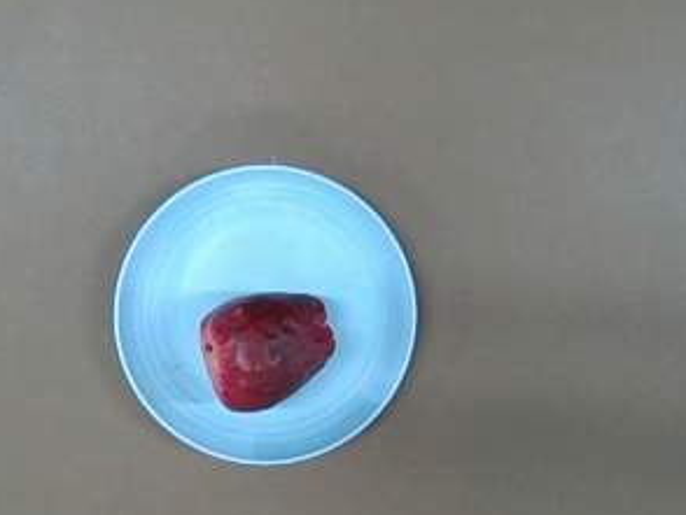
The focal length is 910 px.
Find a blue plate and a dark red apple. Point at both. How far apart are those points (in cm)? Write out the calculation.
Blue plate: at (264, 227), depth: about 61.3 cm
Dark red apple: at (269, 341), depth: about 55.5 cm
Gap in the image plane: about 7.2 cm
Depth gap = 61.3 - 55.5 = 5.8 cm
Total distance = sqrt(gap in the image plane^2 + depth gap^2) = sqrt(7.2^2 + 5.8^2) = 9.2 cm
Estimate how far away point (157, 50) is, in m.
0.607
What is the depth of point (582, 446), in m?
0.637
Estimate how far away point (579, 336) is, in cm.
63.1
